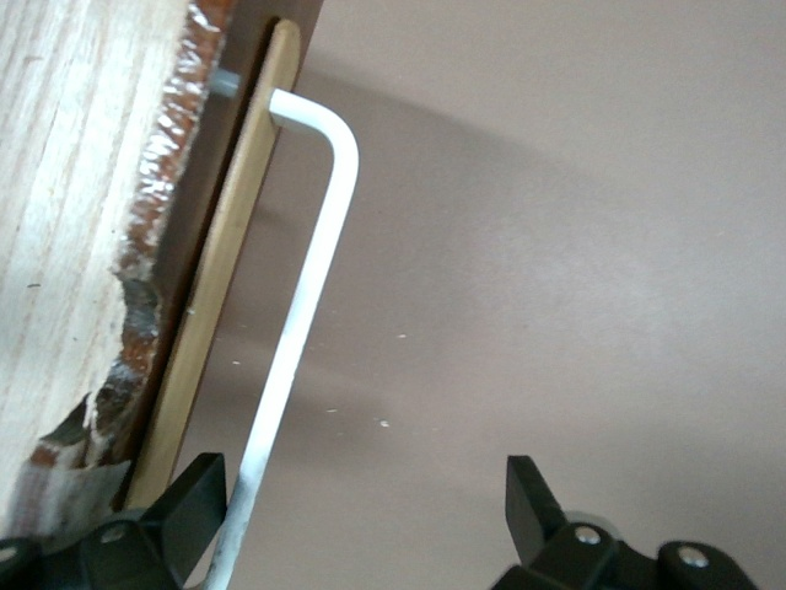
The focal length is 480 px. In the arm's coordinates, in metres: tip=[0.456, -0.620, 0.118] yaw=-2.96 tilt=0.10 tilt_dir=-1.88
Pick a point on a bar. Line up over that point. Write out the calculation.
Bar: at (302, 306)
Where the gripper would land: (370, 403)
Gap right in the picture ≈ -0.015 m
Gap up in the picture ≈ 0.061 m
Picture right, in the arm's axes = (cos(yaw), sin(yaw)) = (cos(-2.96), sin(-2.96)) = (-0.984, -0.181)
Picture up, in the arm's axes = (-sin(yaw), cos(yaw)) = (0.181, -0.984)
Move = gap right × picture right + gap up × picture up = -0.015 × (-0.984, -0.181) + 0.061 × (0.181, -0.984) = (0.026, -0.057) m
Goal = tip + move = (0.456, -0.620) + (0.026, -0.057) = (0.482, -0.677) m
Length of the move = √(0.026² + (-0.057)²) = 0.063 m
Lined up already (within 0.02 m)? 0.063 ≥ 0.02, so no
